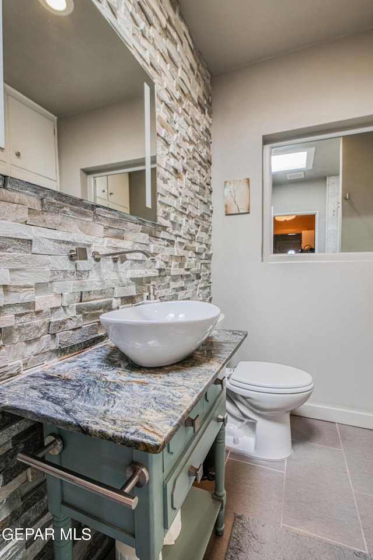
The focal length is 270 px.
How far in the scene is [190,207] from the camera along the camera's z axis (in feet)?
5.94

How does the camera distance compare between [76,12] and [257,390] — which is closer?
[76,12]

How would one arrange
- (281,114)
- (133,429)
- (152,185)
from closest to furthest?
(133,429) → (152,185) → (281,114)

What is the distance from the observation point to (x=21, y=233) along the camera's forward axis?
2.38 ft

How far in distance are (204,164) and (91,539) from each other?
2147 mm

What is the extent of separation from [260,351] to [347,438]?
0.76 meters

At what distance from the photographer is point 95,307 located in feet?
3.29

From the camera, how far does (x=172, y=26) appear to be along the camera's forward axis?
1503mm

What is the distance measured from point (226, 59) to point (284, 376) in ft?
7.41

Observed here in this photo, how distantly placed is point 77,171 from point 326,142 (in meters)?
1.90

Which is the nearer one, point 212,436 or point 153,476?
point 153,476

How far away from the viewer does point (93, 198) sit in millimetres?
1010

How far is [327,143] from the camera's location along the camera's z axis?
201 cm

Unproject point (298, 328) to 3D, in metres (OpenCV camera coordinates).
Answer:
(0.84, 0.36, 2.01)

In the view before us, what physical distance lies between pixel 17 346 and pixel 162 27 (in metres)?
1.70

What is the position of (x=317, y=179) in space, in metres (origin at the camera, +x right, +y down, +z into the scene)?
(0.99, -0.75, 2.01)

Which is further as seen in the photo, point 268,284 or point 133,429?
point 268,284

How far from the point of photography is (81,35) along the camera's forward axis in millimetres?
939

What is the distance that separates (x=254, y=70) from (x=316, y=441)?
2662 mm

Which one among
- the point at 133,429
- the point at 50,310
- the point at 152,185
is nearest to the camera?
the point at 133,429

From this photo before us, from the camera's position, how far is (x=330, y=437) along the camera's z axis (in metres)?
1.76

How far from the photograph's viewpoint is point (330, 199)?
199 cm

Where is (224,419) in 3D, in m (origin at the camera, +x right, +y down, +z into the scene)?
(0.15, 0.54, 1.04)
